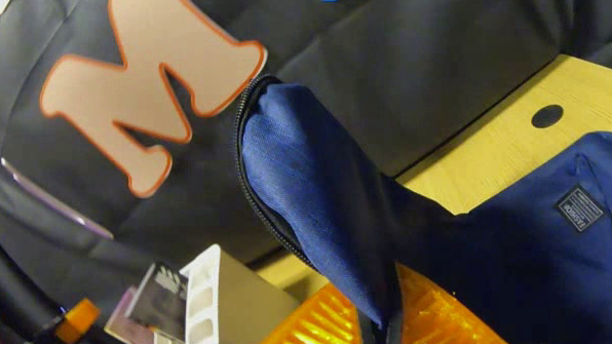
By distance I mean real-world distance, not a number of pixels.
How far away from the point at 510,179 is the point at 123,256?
849 millimetres

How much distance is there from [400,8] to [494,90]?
9.66 inches

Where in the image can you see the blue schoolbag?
[610,242]

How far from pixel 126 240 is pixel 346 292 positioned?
74.1 cm

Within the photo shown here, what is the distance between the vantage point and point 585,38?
1.350ft

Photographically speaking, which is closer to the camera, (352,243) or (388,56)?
(352,243)

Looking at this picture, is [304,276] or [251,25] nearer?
[251,25]

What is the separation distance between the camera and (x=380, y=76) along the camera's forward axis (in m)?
0.48

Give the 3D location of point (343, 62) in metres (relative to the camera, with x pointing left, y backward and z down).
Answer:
(-0.052, -0.462, -0.185)

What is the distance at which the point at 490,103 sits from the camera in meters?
0.51

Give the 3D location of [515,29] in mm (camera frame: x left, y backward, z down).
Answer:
(-349, -423, -272)

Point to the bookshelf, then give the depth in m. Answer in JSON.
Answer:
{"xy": [220, 309], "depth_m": 0.408}

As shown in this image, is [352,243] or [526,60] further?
[526,60]

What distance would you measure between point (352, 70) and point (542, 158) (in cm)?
31.8

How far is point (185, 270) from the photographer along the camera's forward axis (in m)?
0.58

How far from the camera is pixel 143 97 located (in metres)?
0.48

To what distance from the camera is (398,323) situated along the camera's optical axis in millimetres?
95

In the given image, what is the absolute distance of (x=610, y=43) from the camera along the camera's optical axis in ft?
1.27

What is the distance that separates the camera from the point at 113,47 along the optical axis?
43.3 cm
